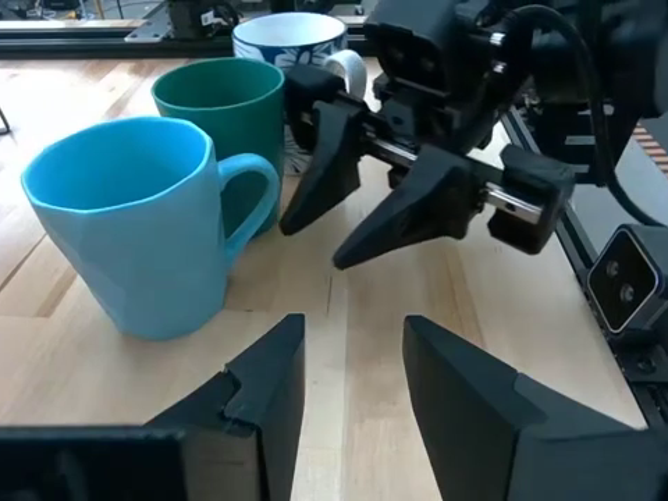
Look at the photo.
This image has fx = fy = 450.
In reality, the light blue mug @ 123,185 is 4 inches wide.
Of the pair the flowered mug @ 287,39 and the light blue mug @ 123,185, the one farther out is the flowered mug.
